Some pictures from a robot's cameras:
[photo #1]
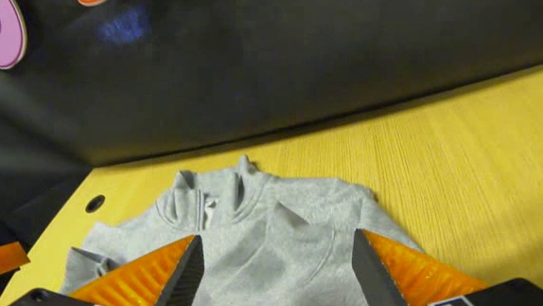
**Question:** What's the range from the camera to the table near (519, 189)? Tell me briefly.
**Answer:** 22.7 centimetres or so.

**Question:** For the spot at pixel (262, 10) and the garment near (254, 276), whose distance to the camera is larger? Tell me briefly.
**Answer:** The spot at pixel (262, 10) is further away.

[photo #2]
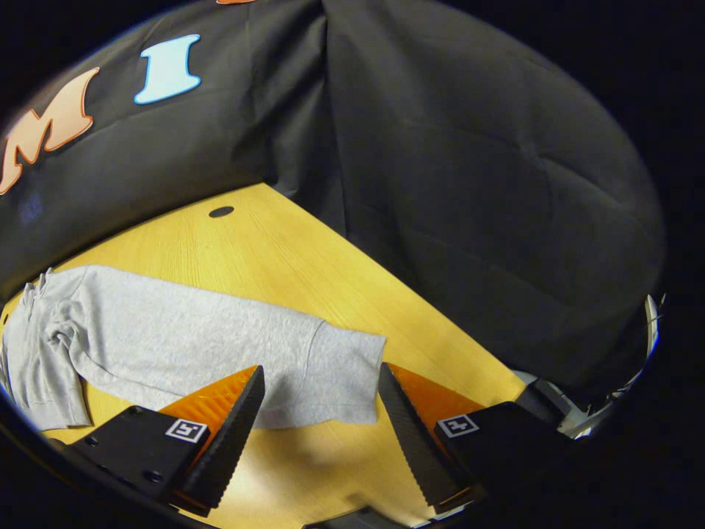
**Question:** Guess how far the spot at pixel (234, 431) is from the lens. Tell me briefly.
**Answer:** Close to 6.8 centimetres.

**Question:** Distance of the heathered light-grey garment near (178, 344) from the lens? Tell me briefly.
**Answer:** Roughly 16.9 centimetres.

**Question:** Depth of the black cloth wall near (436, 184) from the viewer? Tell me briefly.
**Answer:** Depth: 62.0 centimetres.

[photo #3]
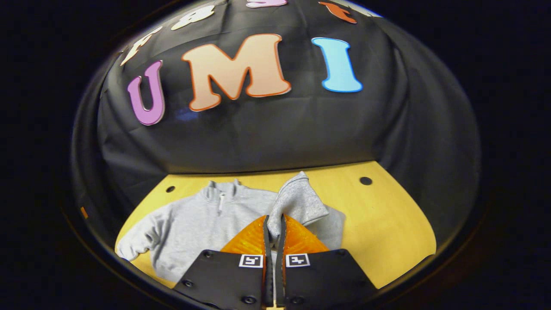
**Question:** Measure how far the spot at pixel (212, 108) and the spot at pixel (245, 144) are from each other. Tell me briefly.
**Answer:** It's about 20.2 centimetres.

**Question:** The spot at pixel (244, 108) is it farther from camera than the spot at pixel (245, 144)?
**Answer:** no

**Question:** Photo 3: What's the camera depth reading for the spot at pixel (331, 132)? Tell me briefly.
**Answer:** About 50.9 centimetres from the camera.

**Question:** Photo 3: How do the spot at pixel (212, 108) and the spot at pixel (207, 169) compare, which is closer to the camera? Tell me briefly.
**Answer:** The nearer one is the spot at pixel (212, 108).

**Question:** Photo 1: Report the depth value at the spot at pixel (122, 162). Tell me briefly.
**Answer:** Roughly 58.5 centimetres.

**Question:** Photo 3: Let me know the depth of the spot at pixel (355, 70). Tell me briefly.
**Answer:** The spot at pixel (355, 70) sits about 36.5 centimetres away.

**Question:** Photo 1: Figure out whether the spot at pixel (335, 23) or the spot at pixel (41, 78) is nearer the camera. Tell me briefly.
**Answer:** The spot at pixel (335, 23) is the nearer one.

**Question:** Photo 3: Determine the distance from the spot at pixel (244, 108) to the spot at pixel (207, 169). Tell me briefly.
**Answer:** About 34.4 centimetres.

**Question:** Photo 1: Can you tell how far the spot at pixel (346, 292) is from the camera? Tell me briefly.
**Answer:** 20.7 centimetres from the camera.

